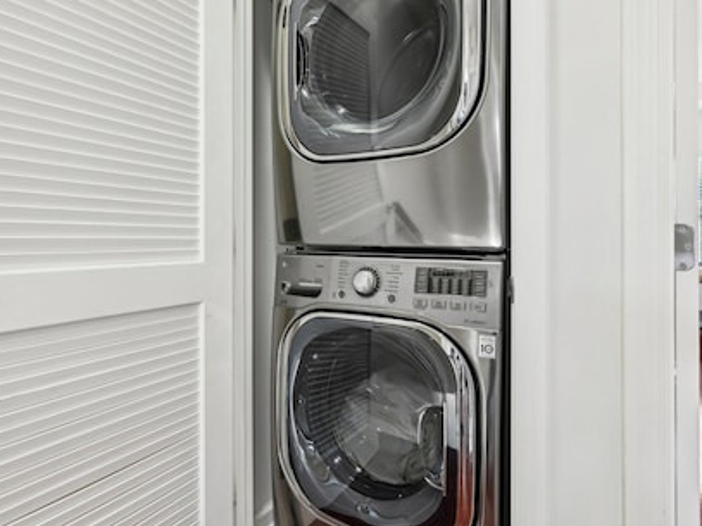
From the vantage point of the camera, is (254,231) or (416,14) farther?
(254,231)

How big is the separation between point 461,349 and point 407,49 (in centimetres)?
74

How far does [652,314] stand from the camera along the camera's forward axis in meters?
0.93

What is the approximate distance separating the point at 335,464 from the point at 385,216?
0.67 meters

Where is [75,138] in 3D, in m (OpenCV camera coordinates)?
(-0.55, -0.25, 0.90)

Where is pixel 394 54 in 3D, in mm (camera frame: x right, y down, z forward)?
(110, -542, 1181)

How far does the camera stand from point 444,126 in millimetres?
1034

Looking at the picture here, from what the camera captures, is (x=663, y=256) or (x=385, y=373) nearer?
(x=663, y=256)

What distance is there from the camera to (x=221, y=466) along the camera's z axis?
1.28 metres

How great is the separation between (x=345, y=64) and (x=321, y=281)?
0.59 meters

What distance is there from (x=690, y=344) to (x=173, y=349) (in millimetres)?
1158

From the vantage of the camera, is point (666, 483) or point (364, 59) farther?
point (364, 59)

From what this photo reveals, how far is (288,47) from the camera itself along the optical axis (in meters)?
1.26

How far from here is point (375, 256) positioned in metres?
1.18

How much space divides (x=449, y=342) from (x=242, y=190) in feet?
2.35

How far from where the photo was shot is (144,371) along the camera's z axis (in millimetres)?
1070

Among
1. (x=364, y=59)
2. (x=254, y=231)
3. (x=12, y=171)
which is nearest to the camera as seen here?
(x=12, y=171)

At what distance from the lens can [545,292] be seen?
0.94 metres

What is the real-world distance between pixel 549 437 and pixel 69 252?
3.33 feet

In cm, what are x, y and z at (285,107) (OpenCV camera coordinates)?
(-19, -44, 128)

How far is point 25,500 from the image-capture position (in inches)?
34.6

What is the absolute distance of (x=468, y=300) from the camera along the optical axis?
103 cm

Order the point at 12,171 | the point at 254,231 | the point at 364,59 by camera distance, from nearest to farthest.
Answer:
the point at 12,171
the point at 364,59
the point at 254,231
